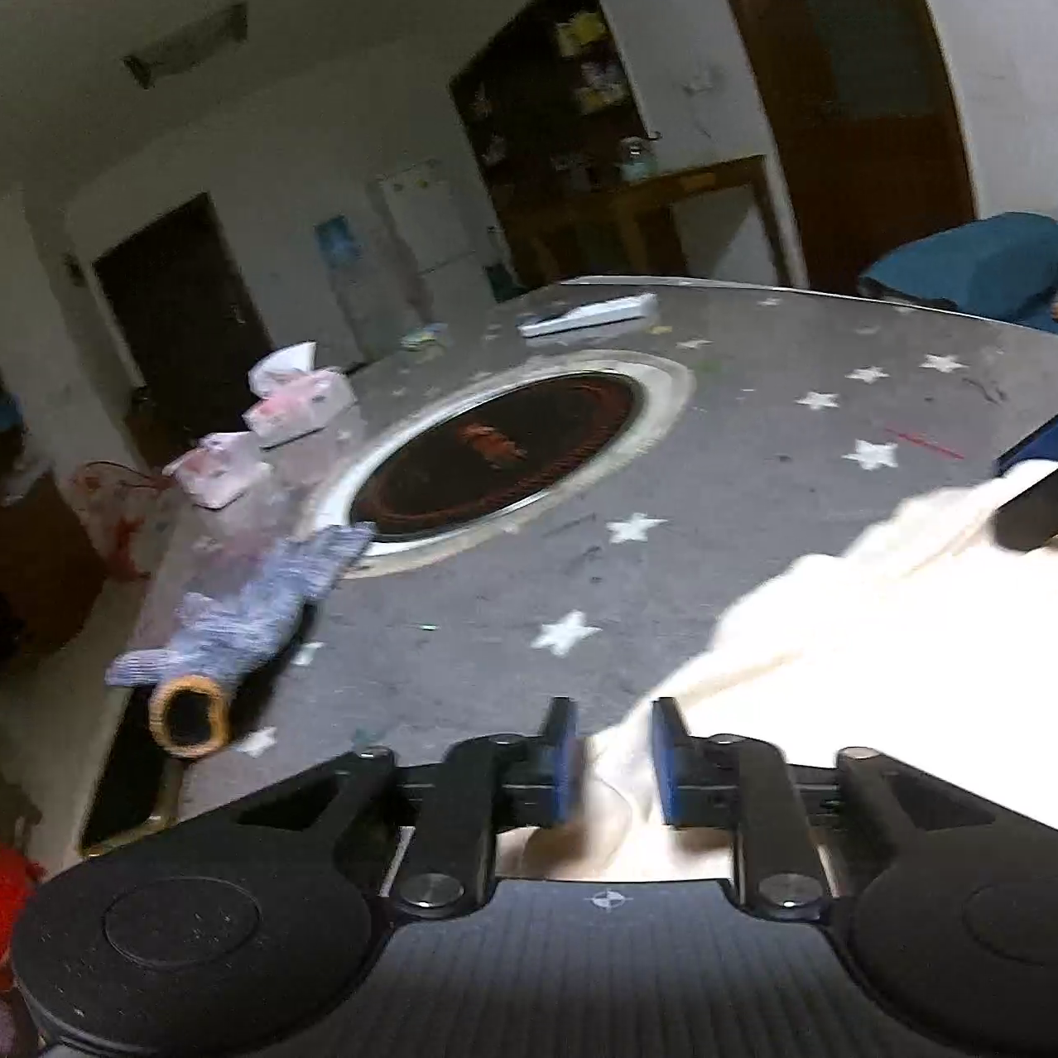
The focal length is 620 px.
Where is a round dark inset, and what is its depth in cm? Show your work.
Location: (517, 443)
Endpoints: (353, 522), (638, 388)
Apparent span = √((638 − 353)² + (522 − 388)²) = 315 px
Physical span ≈ 23.6 cm
Depth = focal length × physical span / apparent span = 620 × 23.6 / 315 = 46.5 cm
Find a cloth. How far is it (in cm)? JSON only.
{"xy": [223, 641], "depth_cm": 27.0}
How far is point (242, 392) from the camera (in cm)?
386.1
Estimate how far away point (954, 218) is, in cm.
160.4
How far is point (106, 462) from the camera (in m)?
2.84
